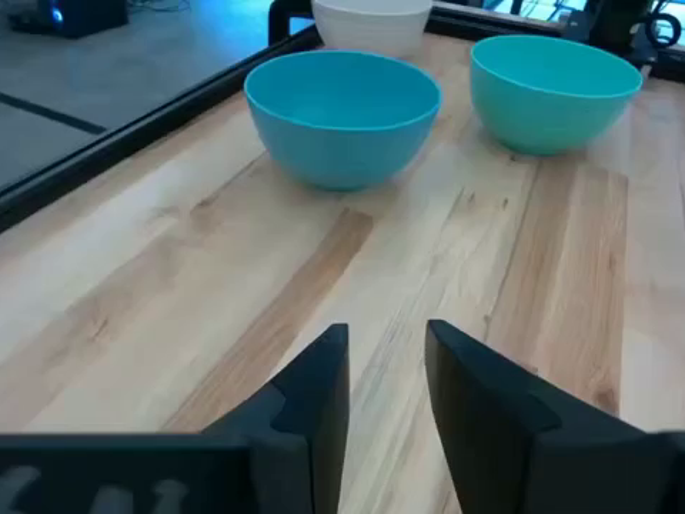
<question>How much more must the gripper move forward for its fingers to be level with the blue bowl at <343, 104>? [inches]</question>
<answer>Roughly 13.6 in ahead of the tips.</answer>
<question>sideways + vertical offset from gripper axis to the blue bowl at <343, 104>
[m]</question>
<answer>It's 0.011 m left and 0.046 m up in the gripper's frame.</answer>
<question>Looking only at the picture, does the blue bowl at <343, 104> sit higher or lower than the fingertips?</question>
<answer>The blue bowl at <343, 104> is higher in the picture.</answer>
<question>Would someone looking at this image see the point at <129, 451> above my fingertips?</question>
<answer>No.</answer>
